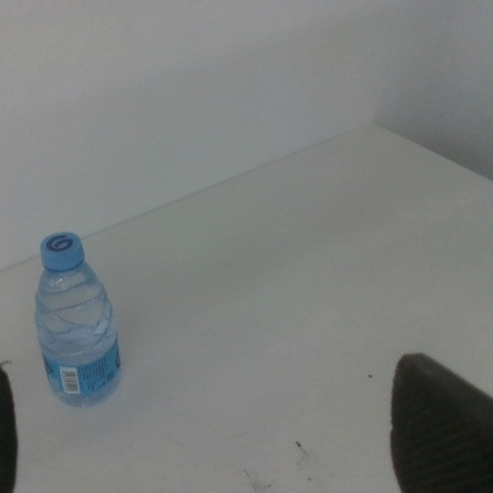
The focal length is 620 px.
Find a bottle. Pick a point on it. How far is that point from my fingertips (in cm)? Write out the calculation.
Where the fingertips would meet: pixel (209, 398), depth ~ 11.9 cm
Bottle: pixel (76, 310), depth ~ 47.9 cm
Ahead = object depth - fingertip depth = 47.9 - 11.9 = 36.0 cm
Right of the fingertips ~ -9.2 cm
Down from the fingertips ~ 1.8 cm
Straight-line distance = sqrt(ahead**2 + right**2 + down**2) = sqrt(36.0**2 + (-9.2)**2 + 1.8**2) = 37.2 cm
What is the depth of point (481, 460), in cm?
8.7
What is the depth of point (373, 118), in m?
0.94
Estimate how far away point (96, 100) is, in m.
0.66
